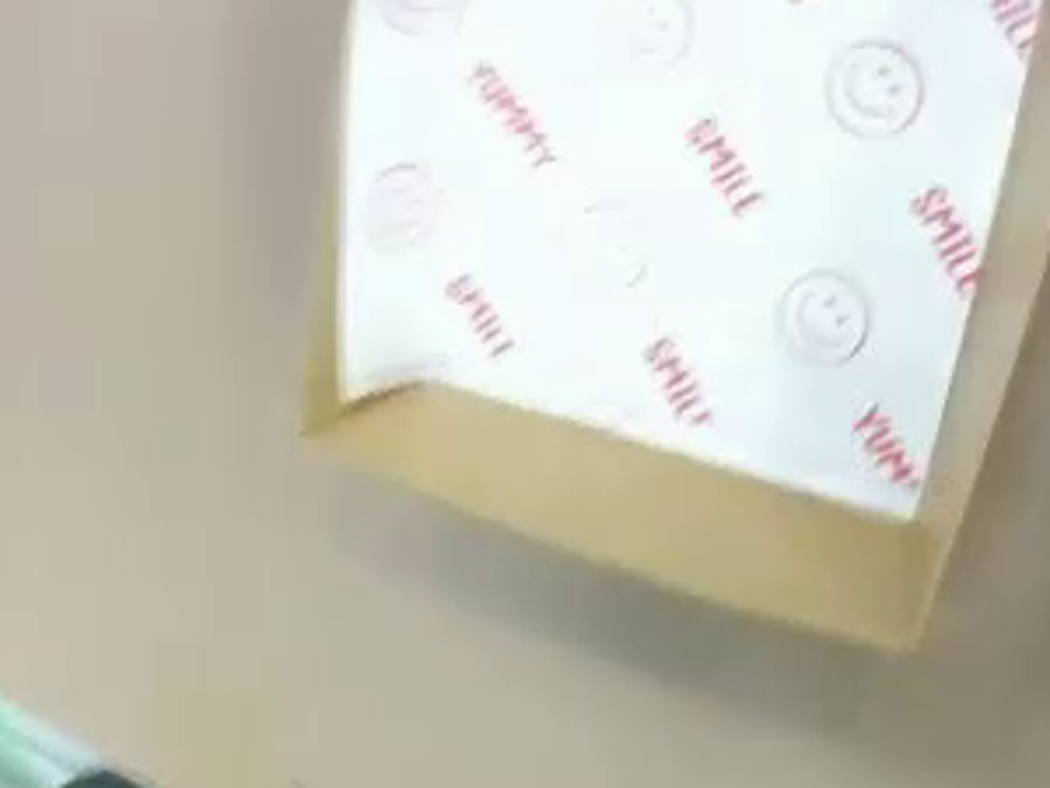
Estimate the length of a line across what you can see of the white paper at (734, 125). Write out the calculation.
Real span ≈ 12.3 cm
Endpoints: (353, 43), (999, 183)
Span in pixels = √((999 − 353)² + (183 − 43)²) = 661 px
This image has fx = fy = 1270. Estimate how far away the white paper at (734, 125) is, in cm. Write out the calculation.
Distance = focal length × real span / span in pixels = 1270 × 12.3 / 661 = 23.6 cm
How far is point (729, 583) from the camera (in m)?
0.231
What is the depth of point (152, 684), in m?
0.332
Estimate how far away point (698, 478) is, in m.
0.254
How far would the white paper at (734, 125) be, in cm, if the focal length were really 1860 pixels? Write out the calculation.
Distance = focal length × real span / span in pixels = 1860 × 12.3 / 661 = 34.6 cm
